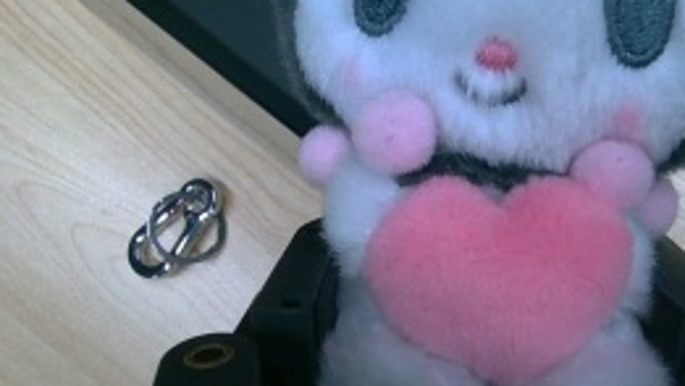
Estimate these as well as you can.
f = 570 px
[request] Is the silvery metal clasp too wide to be grasped by fingers that can open only to 0.04 meters?
a. No b. Yes
[reply] a
[request] Which way does the silvery metal clasp need to move, left or right, to be horizontally centred in the photo?
a. left b. right
[reply] b
